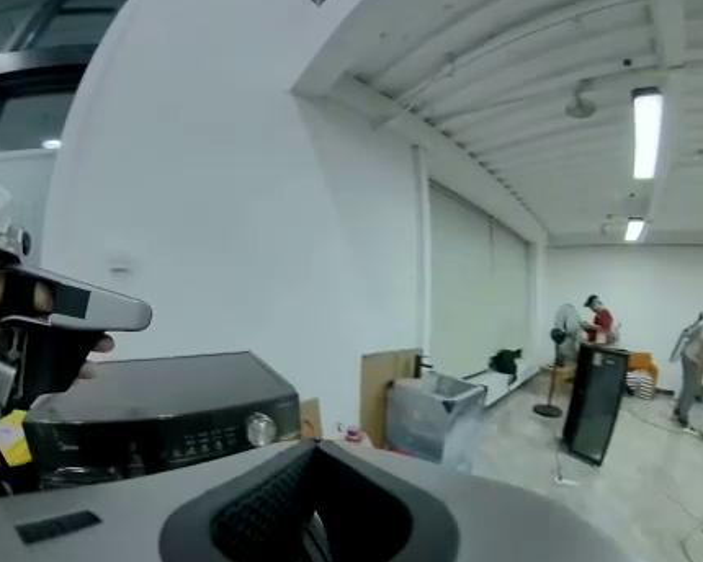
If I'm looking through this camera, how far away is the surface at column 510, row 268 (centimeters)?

I'd estimate 381.1 centimeters.

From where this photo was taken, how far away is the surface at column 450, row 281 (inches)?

Maybe 101.9 inches.

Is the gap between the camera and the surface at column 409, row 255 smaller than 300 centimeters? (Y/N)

Y.

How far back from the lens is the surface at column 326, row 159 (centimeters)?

I'd estimate 152.8 centimeters.

